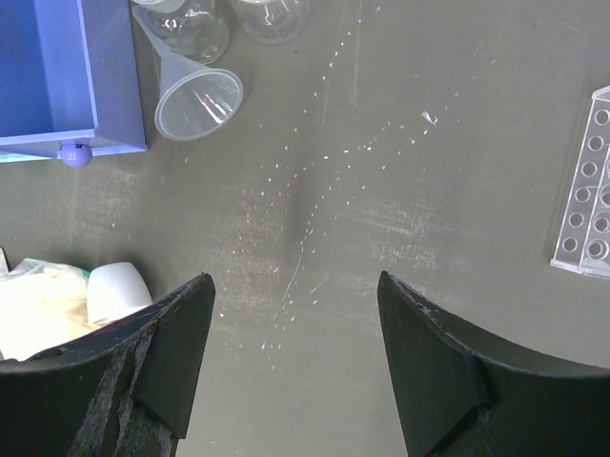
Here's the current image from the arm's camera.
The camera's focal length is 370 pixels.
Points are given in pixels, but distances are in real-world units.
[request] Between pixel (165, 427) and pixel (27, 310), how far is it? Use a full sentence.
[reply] As the crow flies, pixel (27, 310) to pixel (165, 427) is 24.5 centimeters.
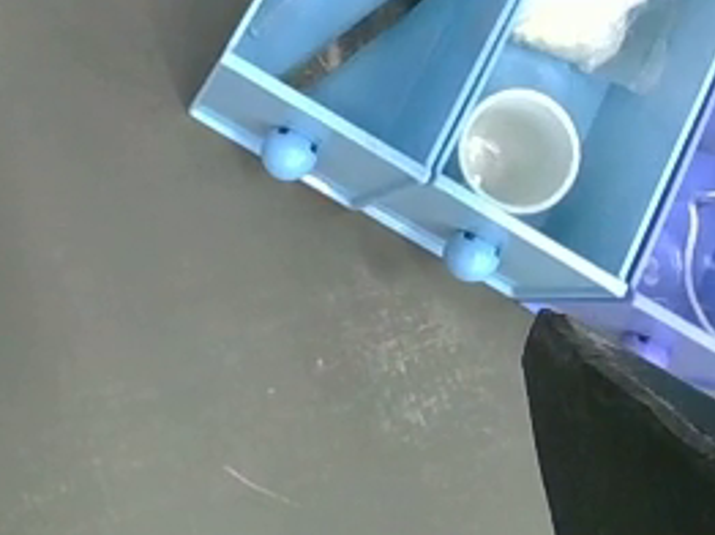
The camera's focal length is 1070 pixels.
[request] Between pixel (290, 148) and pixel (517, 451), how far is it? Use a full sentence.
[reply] As the crow flies, pixel (517, 451) to pixel (290, 148) is 15.7 centimeters.
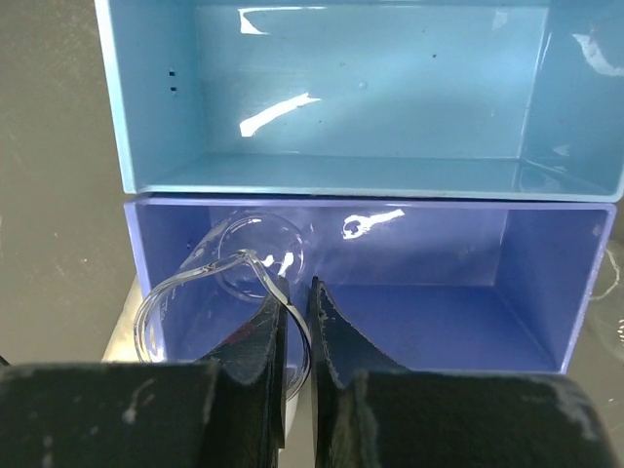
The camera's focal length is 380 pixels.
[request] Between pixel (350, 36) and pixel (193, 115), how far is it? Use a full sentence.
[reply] As the crow flies, pixel (193, 115) to pixel (350, 36) is 8.0 centimeters.
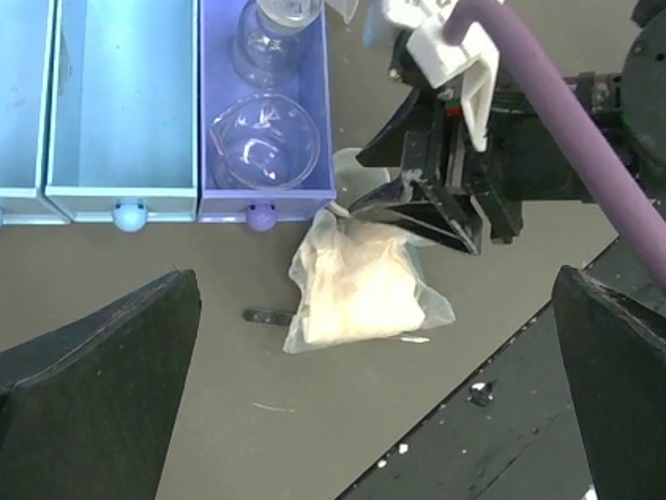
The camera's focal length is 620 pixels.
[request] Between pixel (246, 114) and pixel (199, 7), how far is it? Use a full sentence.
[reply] As the crow flies, pixel (199, 7) to pixel (246, 114) is 6.6 centimeters.
